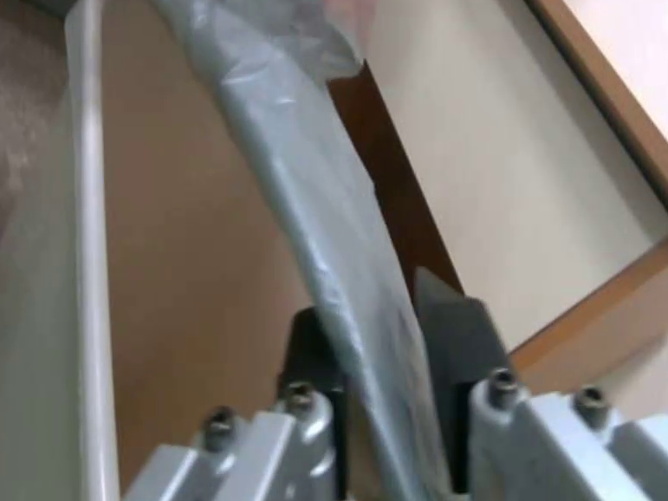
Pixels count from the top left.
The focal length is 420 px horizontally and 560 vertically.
camera to the spot at pixel (478, 118) distance pls
I need it in centimeters. Roughly is fine.
=> 37
distance camera the spot at pixel (646, 311)
I need it in centimeters. Roughly is fine.
=> 36
Distance of the spot at pixel (475, 48) from the lens (centimeters)? Roughly is fine.
=> 39
Give me the range from the camera to the spot at pixel (480, 263). I need it in centimeters. Roughly is fine.
=> 35
For this image, determine the depth of the spot at pixel (527, 58). I need it in centimeters. Roughly is fine.
=> 35
need distance the spot at pixel (570, 91) to the spot at pixel (592, 224)
I need it in centimeters. Roughly is fine.
=> 8
